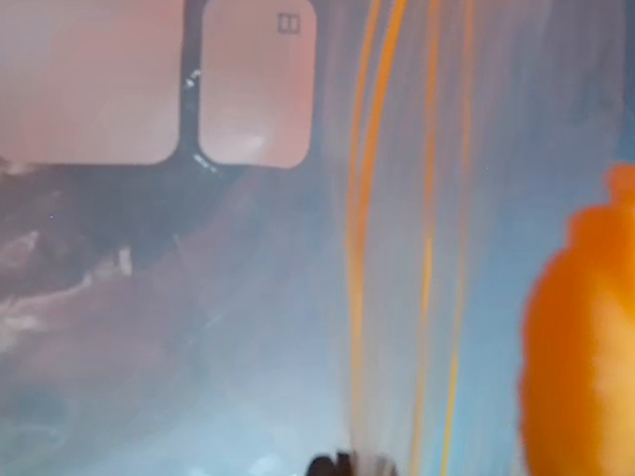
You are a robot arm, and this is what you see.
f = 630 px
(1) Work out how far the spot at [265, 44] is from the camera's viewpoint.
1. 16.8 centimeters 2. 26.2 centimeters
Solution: 1. 16.8 centimeters
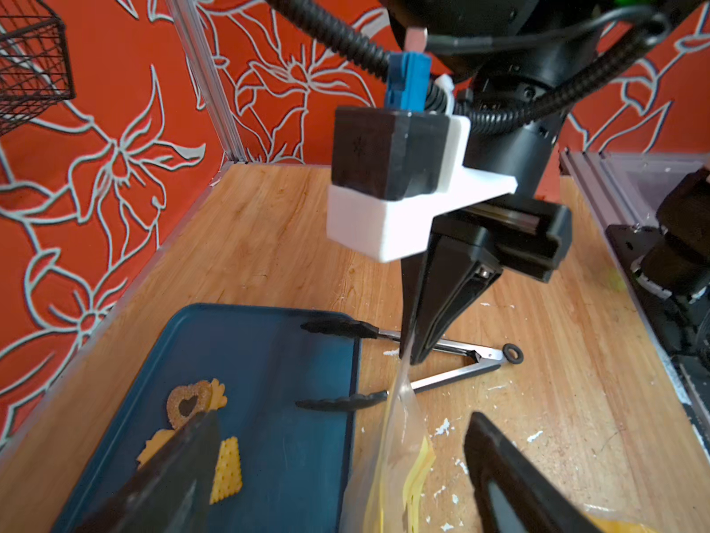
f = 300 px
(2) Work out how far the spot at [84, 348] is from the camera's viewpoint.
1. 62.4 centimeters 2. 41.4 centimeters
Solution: 2. 41.4 centimeters
